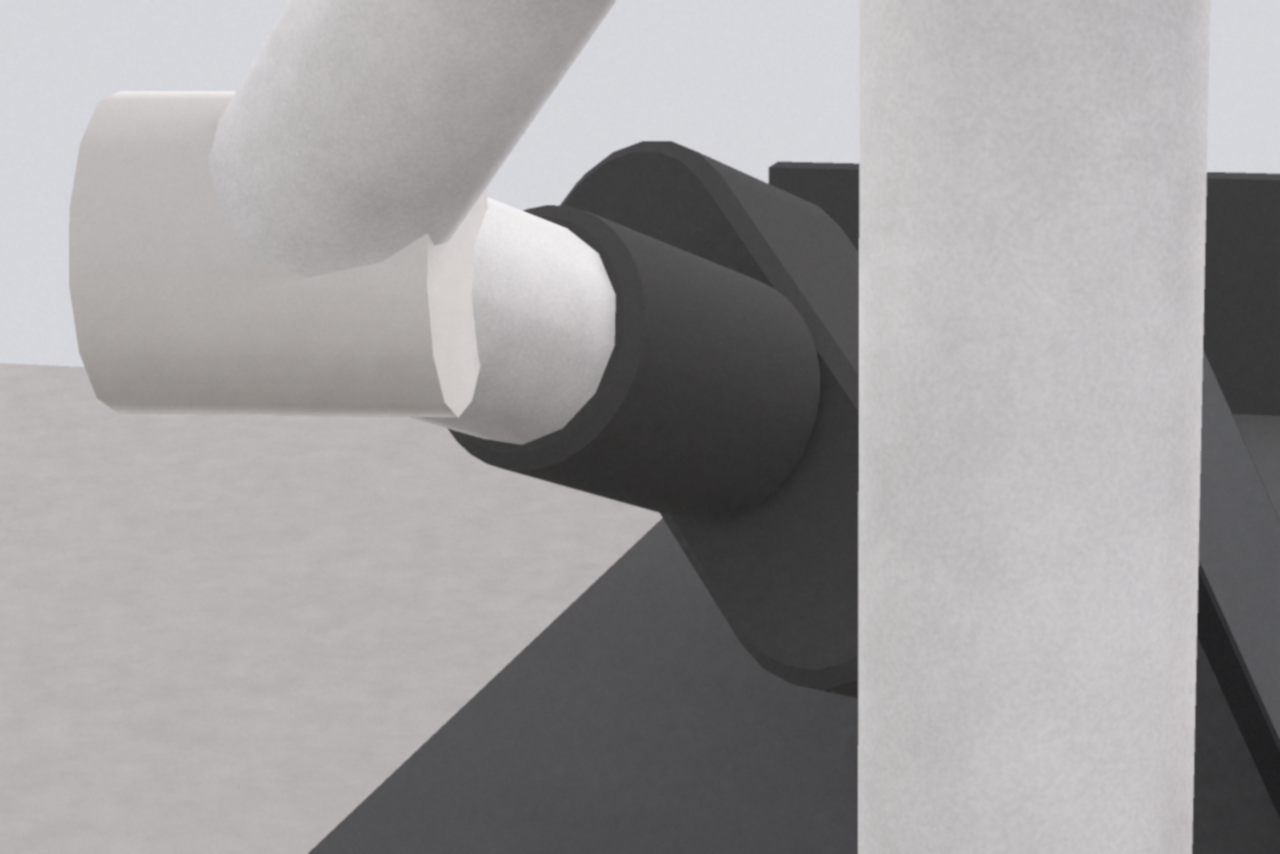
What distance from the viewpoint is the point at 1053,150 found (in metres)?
0.367

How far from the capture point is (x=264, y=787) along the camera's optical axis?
3.459 m

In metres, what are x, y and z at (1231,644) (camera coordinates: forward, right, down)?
(0.880, 0.170, 0.063)

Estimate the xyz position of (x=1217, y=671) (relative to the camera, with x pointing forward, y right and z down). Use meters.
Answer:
(0.882, 0.167, 0.071)

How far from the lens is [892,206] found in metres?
0.379

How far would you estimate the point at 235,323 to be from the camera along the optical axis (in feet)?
1.710

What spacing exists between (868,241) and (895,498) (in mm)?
33

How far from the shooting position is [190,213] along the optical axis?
519mm

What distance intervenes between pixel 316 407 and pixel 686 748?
1.719ft

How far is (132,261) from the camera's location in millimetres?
520

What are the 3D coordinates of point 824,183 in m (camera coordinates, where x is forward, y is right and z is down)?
(1.537, 0.093, -0.123)

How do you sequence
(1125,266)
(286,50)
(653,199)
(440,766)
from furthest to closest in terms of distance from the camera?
(440,766), (653,199), (286,50), (1125,266)

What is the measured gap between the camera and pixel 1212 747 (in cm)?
103.6

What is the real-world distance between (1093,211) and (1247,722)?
541 millimetres

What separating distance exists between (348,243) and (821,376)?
16.1 cm

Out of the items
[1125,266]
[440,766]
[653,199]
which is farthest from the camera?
[440,766]

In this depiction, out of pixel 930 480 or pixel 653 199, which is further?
pixel 653 199

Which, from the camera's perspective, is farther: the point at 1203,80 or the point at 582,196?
the point at 582,196

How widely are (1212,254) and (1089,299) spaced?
114.5 centimetres

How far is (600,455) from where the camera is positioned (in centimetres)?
59.7

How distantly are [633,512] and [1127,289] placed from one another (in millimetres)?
4221

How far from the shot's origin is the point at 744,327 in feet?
2.030

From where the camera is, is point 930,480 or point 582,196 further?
point 582,196
